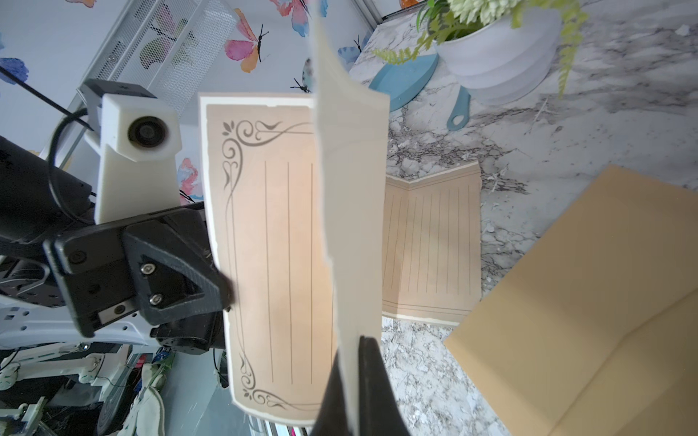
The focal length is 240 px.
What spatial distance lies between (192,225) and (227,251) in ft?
0.155

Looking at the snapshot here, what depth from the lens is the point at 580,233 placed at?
0.215 m

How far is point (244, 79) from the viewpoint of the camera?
2.013ft

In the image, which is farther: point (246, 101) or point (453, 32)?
point (453, 32)

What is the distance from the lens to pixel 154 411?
573 mm

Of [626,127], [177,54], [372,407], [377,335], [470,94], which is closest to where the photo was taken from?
[372,407]

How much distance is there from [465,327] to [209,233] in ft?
0.790

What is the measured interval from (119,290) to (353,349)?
0.158m

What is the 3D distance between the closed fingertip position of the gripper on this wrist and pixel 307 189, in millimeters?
74

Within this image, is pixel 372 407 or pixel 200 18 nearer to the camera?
pixel 372 407

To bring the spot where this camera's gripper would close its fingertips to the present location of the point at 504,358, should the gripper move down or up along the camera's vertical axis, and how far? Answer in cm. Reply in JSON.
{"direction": "down", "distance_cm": 6.6}

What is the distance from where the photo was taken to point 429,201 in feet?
1.089

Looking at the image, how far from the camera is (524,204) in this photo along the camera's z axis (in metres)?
0.254

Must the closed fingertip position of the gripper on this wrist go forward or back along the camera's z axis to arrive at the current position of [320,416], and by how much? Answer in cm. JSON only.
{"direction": "back", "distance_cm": 3.3}

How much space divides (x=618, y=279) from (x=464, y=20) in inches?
9.31

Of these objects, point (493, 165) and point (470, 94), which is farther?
point (470, 94)

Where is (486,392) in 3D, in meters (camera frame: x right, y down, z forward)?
(0.119, 0.144, 0.214)

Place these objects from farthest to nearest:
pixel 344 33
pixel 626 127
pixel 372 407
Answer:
pixel 344 33 > pixel 626 127 > pixel 372 407

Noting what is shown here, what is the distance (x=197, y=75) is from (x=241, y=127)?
0.440 metres

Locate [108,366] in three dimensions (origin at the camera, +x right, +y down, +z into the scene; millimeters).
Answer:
(-1005, 577, 1009)

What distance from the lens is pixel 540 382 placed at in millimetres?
195

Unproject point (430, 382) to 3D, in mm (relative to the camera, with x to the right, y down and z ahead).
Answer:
(81, 155, 246)

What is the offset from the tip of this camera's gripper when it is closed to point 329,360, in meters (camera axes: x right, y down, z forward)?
(-0.012, 0.024, 0.039)

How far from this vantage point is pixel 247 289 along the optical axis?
132 mm

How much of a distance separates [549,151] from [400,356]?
10.33 inches

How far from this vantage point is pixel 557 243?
0.730ft

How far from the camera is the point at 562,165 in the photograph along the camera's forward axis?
0.245 m
